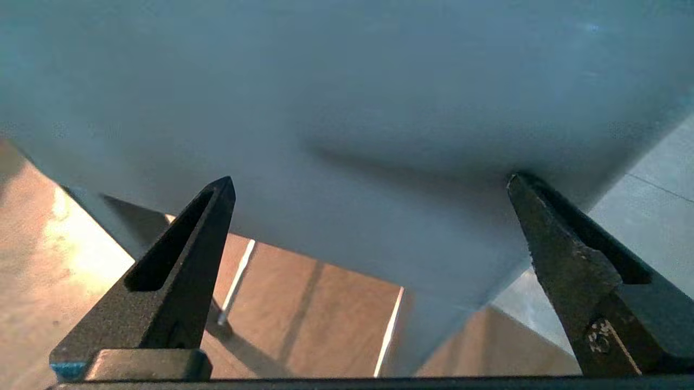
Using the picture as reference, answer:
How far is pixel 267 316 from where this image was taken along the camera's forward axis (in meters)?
0.73

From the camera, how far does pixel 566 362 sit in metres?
0.68

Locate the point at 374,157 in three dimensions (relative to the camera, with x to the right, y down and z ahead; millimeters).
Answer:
(10, -16, 142)

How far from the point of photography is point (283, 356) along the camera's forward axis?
2.276ft

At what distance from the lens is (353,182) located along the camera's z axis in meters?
0.15

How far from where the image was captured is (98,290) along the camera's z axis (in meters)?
0.78

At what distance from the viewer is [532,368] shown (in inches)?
27.05

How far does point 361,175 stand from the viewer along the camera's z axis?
0.15 m

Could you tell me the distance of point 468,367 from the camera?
690 millimetres

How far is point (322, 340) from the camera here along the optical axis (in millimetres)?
714

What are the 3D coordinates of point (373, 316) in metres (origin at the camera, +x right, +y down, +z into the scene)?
(0.052, 0.257, 0.748)

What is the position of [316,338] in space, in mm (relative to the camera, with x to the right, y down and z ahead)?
(-68, 292, 715)
